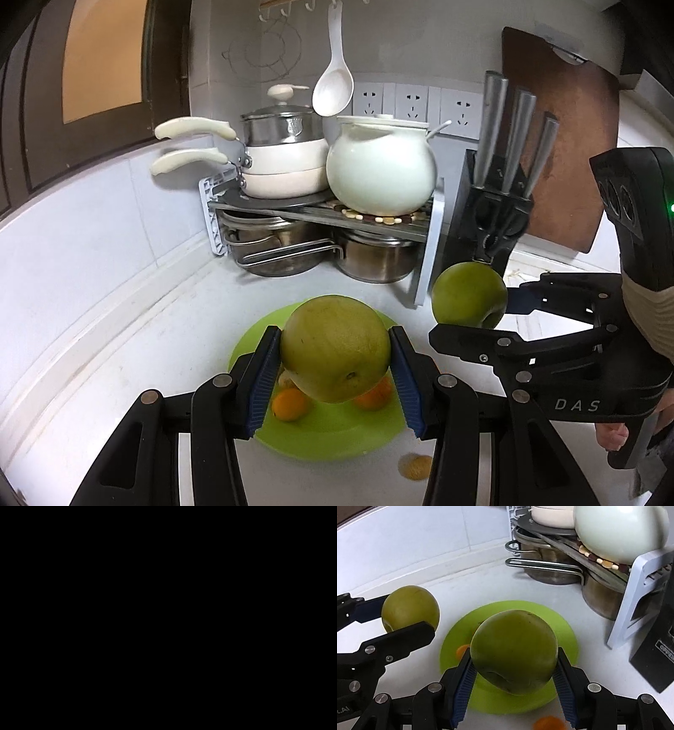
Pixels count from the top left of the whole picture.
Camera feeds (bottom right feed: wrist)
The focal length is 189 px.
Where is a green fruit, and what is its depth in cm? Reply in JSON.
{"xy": [514, 652], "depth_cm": 8.6}
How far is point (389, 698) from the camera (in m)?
0.063
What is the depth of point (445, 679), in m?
0.083
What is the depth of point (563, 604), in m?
0.382
